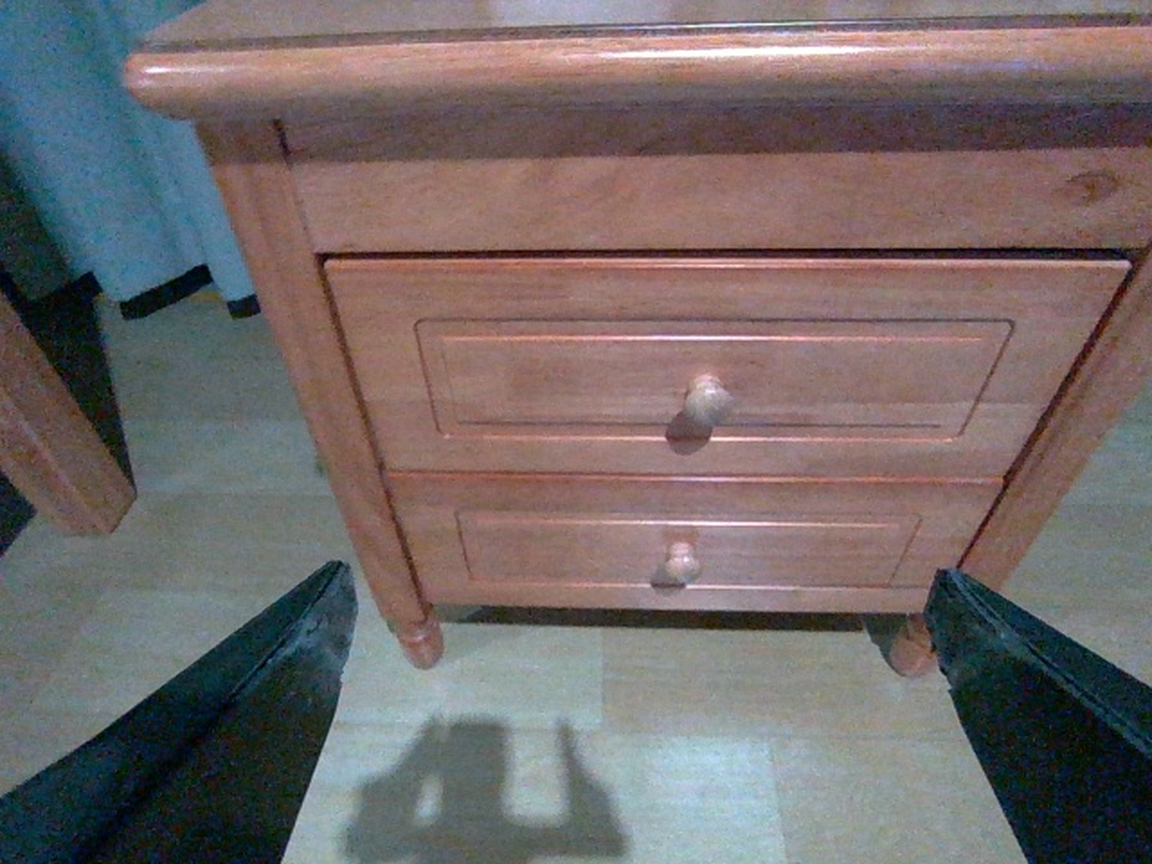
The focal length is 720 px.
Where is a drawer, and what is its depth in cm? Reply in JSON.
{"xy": [569, 364], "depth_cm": 36.5}
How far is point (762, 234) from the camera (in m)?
0.306
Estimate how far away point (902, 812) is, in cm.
50.8
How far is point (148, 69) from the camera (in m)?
0.263
